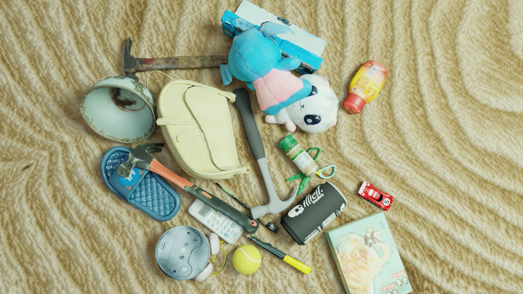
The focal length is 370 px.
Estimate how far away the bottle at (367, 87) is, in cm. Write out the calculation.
Edge pixels: (380, 63), (347, 112)
True span ≈ 14.3 cm
Apparent span = √((380 - 347)² + (112 - 63)²) = 59 px
Depth = focal length × true span / apparent span = 370 × 14.3 / 59 = 89.7 cm
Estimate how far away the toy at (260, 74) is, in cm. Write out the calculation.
Edge pixels: (247, 29), (275, 114)
True span ≈ 19.5 cm
Apparent span = √((275 - 247)² + (114 - 29)²) = 89 px
Depth = focal length × true span / apparent span = 370 × 19.5 / 89 = 81.1 cm
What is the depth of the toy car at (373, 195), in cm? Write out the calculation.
Edge pixels: (360, 186), (391, 204)
True span ≈ 8.5 cm
Apparent span = √((391 - 360)² + (204 - 186)²) = 36 px
Depth = focal length × true span / apparent span = 370 × 8.5 / 36 = 87.4 cm
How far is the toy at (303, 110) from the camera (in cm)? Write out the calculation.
Edge pixels: (265, 116), (337, 116)
True span ≈ 17.0 cm
Apparent span = 337 - 265 = 72 px
Depth = focal length × true span / apparent span = 370 × 17.0 / 72 = 87.4 cm
